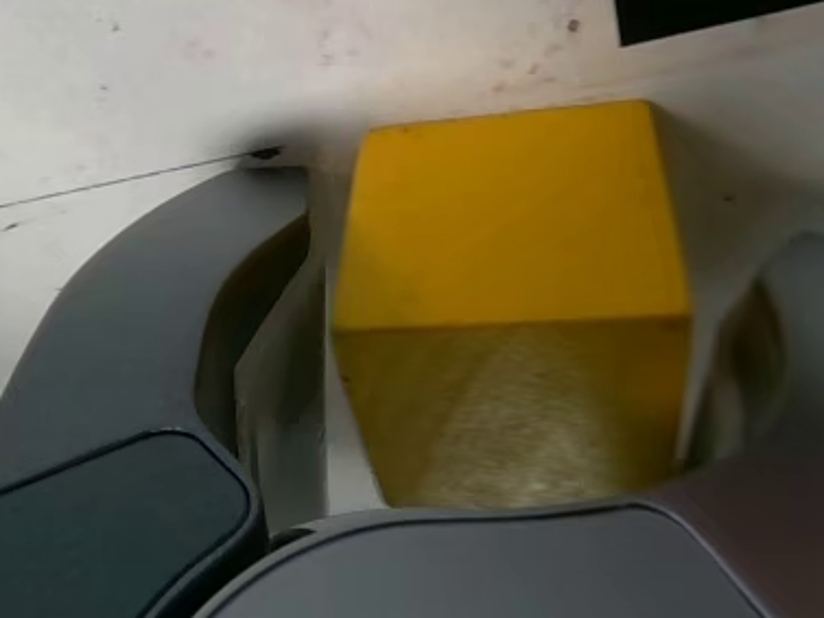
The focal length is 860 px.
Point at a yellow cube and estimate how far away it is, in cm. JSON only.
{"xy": [514, 311], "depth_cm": 9.5}
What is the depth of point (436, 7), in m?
0.110
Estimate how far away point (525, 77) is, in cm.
11.5
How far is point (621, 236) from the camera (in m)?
0.098
